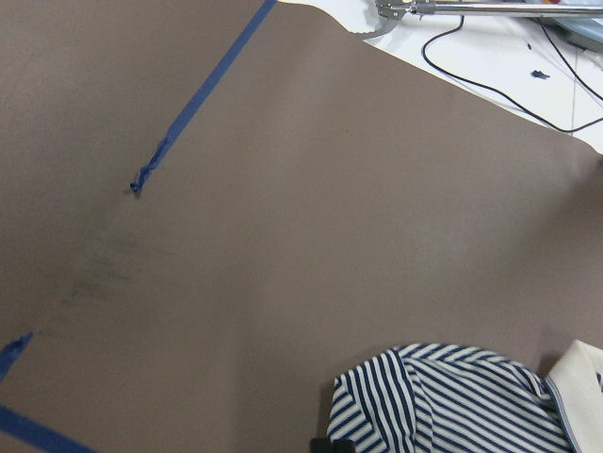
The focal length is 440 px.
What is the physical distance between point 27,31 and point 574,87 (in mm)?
703

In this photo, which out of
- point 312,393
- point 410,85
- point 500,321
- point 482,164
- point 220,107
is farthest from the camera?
point 410,85

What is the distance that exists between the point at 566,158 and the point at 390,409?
0.310m

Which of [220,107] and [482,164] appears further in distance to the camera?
[482,164]

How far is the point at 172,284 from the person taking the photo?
0.283m

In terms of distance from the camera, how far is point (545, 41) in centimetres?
69.5

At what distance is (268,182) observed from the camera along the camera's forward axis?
13.15 inches

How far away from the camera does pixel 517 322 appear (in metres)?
0.326

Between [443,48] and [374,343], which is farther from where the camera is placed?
[443,48]

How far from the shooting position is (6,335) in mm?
248

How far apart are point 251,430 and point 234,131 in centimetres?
21.8

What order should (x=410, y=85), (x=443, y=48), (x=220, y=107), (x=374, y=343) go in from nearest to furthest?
(x=374, y=343), (x=220, y=107), (x=410, y=85), (x=443, y=48)

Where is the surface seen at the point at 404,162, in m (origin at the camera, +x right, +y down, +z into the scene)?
(0.088, -0.056, 0.374)

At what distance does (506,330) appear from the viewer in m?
0.321

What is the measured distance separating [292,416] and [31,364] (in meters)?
0.151

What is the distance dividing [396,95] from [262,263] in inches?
8.52

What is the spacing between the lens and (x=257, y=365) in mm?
270

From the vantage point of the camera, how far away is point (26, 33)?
0.348 meters

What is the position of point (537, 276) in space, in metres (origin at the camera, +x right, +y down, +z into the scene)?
(0.189, 0.038, 0.351)

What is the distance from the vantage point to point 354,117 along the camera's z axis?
38.5cm

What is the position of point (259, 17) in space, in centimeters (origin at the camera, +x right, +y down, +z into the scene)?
(-4.0, -20.1, 41.6)

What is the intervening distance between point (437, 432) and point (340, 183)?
0.615 feet

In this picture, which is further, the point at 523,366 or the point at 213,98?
the point at 213,98
